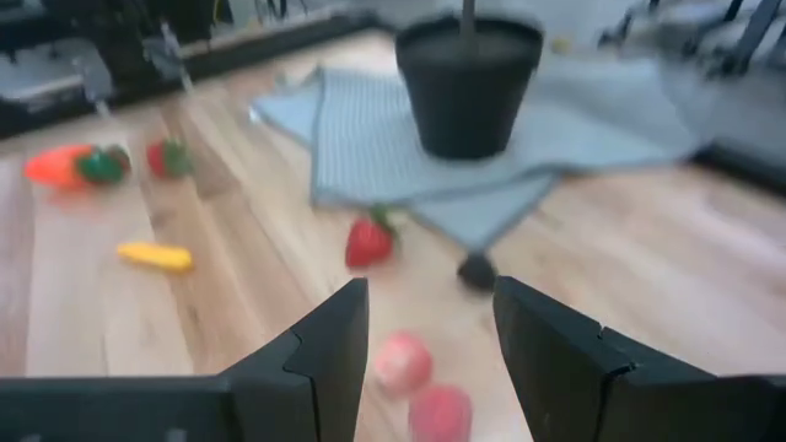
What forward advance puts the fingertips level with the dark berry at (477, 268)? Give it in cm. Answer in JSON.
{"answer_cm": 12.7}
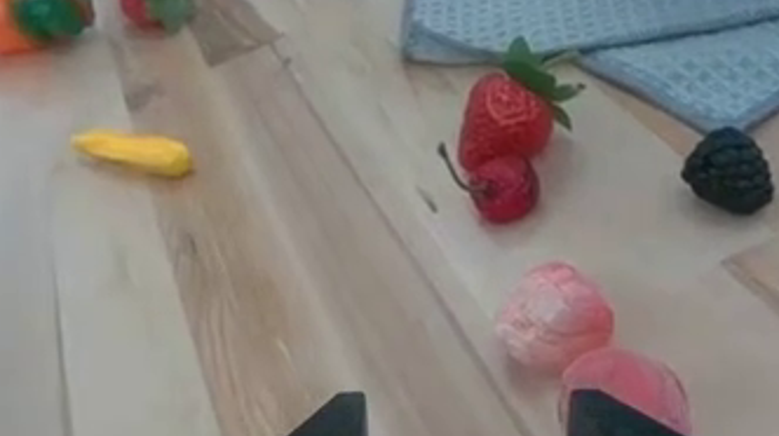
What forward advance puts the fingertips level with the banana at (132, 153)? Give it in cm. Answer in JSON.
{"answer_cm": 22.4}
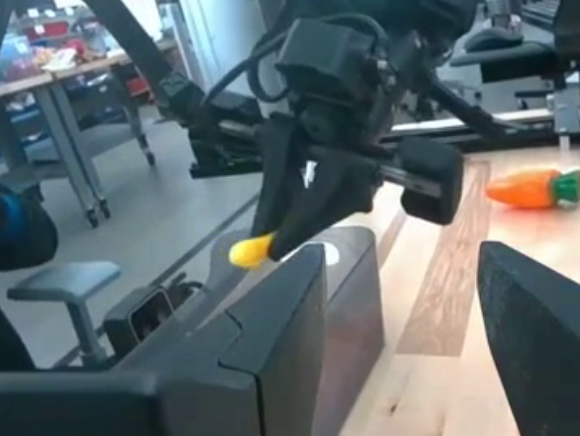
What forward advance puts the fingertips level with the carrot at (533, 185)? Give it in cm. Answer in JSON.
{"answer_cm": 37.7}
